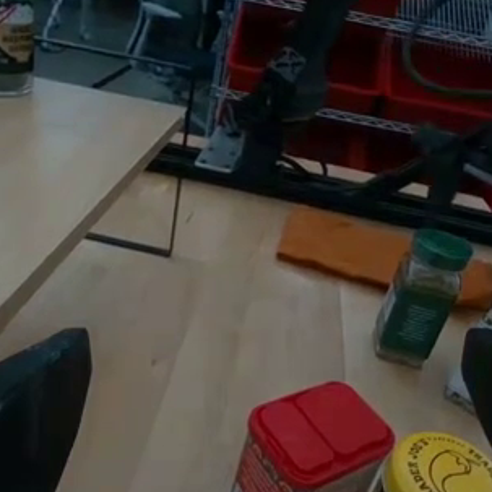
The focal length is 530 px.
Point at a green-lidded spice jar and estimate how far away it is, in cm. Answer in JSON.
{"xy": [421, 297], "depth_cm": 40.1}
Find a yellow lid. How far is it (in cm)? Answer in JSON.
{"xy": [447, 487], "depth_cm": 20.0}
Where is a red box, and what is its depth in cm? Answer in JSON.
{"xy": [320, 439], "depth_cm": 24.5}
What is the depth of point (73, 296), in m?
0.446
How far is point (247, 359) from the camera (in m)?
0.414
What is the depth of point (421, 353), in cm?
43.0
